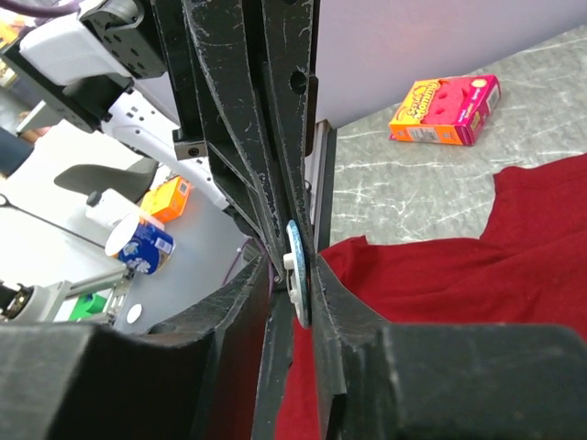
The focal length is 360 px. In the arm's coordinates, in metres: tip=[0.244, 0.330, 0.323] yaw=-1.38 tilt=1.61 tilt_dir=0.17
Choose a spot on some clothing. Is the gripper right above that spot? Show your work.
Clothing: pixel (520, 272)
Going straight down, the gripper lands at: (287, 262)
Offset right in the image ≈ 0.098 m
Offset up in the image ≈ 0.127 m, after correcting for the viewing angle (in raw pixels, the point is below the landing spot)
Image right, in the arm's axes = (cos(yaw), sin(yaw)) = (cos(-1.38), sin(-1.38)) = (0.190, -0.982)
Image up, in the arm's axes = (-sin(yaw), cos(yaw)) = (0.982, 0.190)
Move = offset right · image right + offset up · image up = 0.098 · (0.190, -0.982) + 0.127 · (0.982, 0.190) = (0.143, -0.072) m
Goal = tip + move = (0.244, 0.330) + (0.143, -0.072) = (0.387, 0.258) m
Length of the move = √(0.143² + (-0.072)²) = 0.160 m
Lined up (within 0.02 m)? 0.160 ≥ 0.02, so no
